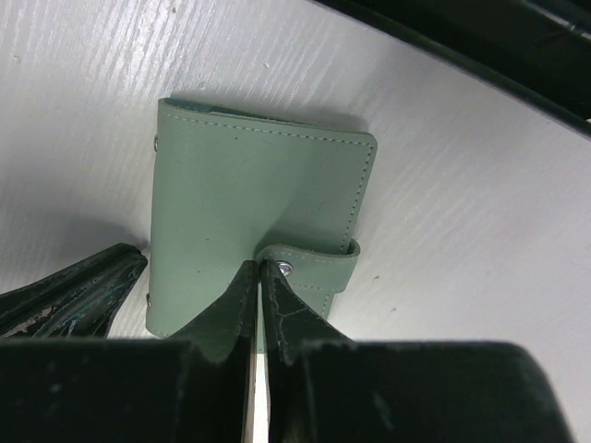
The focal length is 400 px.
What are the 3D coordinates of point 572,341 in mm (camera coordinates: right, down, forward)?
(131, 57, 199)

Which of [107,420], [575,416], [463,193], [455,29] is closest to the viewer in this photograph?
[107,420]

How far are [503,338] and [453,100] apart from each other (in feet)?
0.39

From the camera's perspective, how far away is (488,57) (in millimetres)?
108

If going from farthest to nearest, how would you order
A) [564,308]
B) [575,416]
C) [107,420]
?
[575,416], [564,308], [107,420]

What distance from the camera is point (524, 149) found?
0.502ft

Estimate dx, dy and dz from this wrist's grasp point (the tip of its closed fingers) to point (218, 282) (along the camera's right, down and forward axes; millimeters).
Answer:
(-19, 9, 18)

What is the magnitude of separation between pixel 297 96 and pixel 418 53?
4.2 centimetres

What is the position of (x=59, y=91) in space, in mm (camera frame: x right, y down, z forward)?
(-86, -48, 139)

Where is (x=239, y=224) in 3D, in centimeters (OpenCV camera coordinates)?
(-2.2, 0.1, 15.5)

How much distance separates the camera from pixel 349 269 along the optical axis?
16.4 centimetres

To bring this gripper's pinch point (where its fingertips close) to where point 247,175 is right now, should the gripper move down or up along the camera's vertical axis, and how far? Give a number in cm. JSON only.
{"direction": "up", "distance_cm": 3.4}

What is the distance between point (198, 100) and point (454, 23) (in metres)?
0.08

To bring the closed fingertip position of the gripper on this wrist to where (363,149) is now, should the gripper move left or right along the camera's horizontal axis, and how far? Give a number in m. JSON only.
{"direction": "right", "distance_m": 0.037}

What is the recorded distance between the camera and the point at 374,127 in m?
0.15

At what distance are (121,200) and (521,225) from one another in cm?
16.4

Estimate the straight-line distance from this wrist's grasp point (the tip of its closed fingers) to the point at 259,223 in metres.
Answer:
0.02

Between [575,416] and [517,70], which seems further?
[575,416]

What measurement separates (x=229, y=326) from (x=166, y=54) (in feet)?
0.33

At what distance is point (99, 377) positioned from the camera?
3.0 centimetres

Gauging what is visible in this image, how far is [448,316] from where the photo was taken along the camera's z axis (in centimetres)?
19.1

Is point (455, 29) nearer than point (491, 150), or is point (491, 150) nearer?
point (455, 29)

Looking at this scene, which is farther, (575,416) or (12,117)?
(575,416)

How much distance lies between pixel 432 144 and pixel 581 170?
0.188ft

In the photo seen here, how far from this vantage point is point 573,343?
7.87 inches

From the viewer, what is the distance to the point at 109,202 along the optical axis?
0.16 m

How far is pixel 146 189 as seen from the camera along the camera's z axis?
0.16 meters
